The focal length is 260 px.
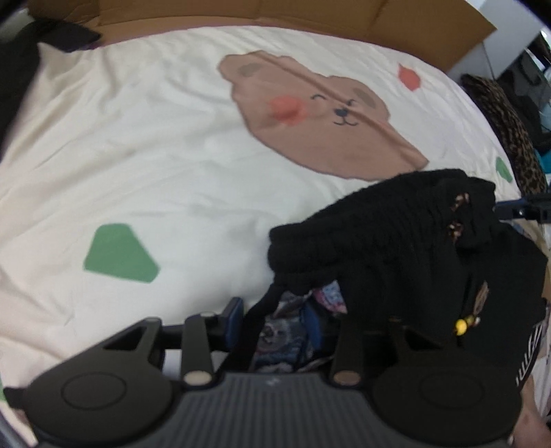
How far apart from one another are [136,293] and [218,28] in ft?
1.10

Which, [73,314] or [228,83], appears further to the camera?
[228,83]

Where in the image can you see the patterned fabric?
(275, 339)

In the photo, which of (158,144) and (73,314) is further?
(158,144)

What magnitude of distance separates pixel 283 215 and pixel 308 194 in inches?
1.08

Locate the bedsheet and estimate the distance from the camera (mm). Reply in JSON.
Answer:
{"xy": [165, 162], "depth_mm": 168}

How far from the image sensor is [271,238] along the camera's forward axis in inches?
6.32

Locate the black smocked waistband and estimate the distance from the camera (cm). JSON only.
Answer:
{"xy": [378, 234], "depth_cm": 15.0}

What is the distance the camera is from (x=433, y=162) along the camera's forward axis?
244 millimetres

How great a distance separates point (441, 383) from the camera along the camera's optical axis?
1.90 inches

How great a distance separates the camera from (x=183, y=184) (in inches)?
6.56

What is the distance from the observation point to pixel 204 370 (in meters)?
0.06

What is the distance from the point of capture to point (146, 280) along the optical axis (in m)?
0.14

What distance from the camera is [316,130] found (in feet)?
0.70

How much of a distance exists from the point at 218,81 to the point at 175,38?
11.8cm

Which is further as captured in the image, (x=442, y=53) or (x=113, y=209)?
(x=442, y=53)

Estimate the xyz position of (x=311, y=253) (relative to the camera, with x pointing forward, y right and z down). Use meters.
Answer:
(0.148, 0.021, 0.007)

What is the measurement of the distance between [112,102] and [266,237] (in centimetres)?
18.8

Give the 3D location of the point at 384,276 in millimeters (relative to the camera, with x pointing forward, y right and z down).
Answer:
(150, 69, 22)

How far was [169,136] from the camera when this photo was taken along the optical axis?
175 millimetres
